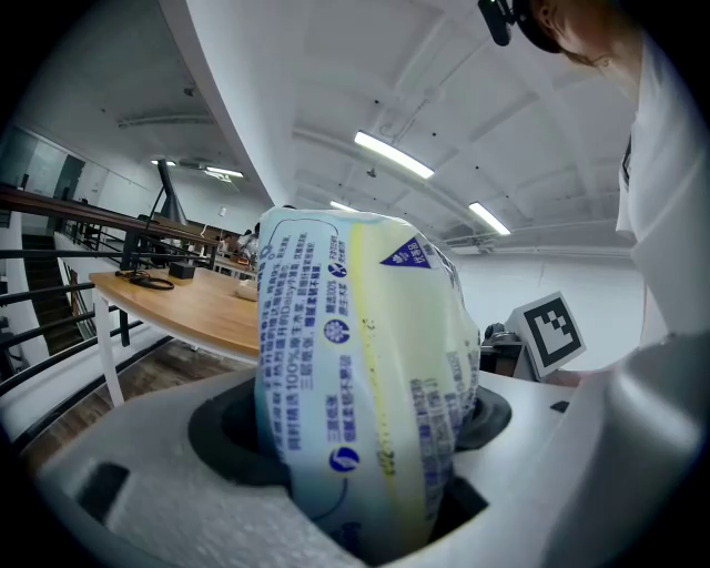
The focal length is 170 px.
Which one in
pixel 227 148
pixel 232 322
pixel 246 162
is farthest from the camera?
pixel 227 148

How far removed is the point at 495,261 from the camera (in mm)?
3948

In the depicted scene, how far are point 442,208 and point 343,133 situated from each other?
303.9cm

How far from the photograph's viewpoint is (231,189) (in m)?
4.420

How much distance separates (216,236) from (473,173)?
7.220 metres

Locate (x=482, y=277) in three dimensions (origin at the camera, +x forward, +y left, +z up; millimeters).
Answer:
(4308, -3798, 168)

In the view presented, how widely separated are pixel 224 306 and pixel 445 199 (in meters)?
4.521

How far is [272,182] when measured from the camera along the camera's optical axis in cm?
274.2

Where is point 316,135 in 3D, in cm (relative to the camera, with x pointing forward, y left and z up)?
(253.0, 71.9, 280.3)

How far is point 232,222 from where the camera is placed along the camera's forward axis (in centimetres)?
473.2

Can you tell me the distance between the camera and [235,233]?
4854 mm

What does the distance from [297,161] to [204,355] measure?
4467 millimetres

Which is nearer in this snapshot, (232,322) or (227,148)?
(232,322)

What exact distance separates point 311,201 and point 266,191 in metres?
2.786

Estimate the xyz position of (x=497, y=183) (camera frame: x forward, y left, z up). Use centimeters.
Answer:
(247.2, -288.2, 202.2)

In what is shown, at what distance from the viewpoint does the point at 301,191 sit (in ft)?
15.846

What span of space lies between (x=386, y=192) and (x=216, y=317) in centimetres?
465.0

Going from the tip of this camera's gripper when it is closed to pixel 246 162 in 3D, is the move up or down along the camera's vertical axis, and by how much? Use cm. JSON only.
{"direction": "up", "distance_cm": 168.1}

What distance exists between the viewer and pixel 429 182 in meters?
3.249

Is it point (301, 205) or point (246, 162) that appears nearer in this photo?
point (246, 162)

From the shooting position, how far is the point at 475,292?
4447 mm

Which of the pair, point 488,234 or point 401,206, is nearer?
point 488,234

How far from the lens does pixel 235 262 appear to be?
2.392 metres

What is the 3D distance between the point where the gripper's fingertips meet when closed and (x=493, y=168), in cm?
395.5

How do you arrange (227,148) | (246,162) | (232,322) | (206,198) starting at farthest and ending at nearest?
1. (206,198)
2. (227,148)
3. (246,162)
4. (232,322)

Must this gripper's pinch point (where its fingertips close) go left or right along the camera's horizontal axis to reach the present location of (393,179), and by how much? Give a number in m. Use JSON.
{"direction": "right", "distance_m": 0.820}

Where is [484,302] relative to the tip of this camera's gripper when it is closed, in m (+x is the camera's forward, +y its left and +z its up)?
(3.993, -3.707, -0.487)
